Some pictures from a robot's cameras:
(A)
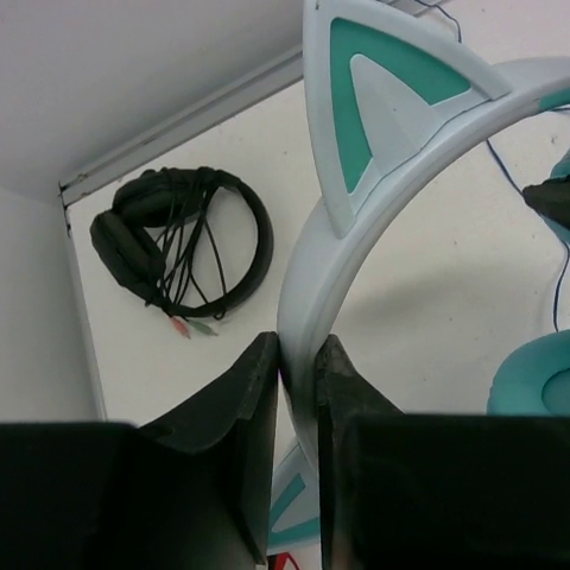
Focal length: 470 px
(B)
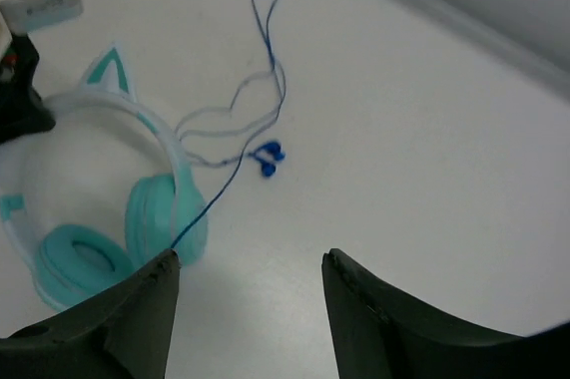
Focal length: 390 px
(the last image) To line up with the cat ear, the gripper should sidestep left.
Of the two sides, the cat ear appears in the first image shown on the right.
